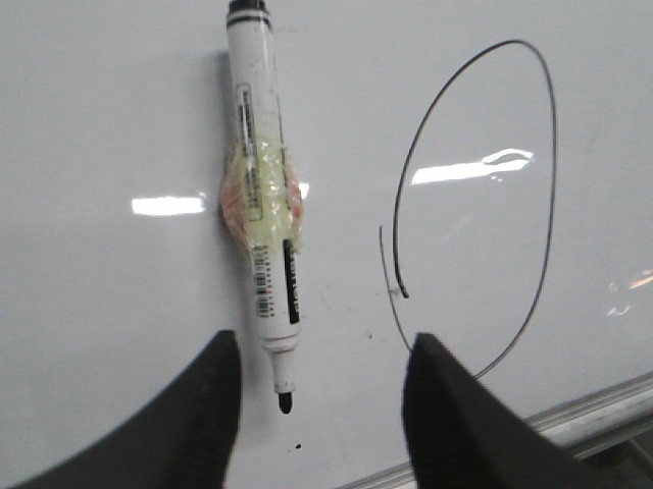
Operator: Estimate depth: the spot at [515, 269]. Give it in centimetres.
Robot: 23.7 centimetres.
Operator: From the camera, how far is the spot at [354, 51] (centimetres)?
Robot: 20.7 centimetres.
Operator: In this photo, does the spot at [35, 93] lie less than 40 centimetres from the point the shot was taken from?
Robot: Yes.
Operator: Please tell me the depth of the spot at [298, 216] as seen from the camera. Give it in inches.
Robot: 7.4 inches.
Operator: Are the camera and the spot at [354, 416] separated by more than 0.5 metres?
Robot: No.
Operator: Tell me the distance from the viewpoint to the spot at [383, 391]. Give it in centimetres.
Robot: 21.3 centimetres.
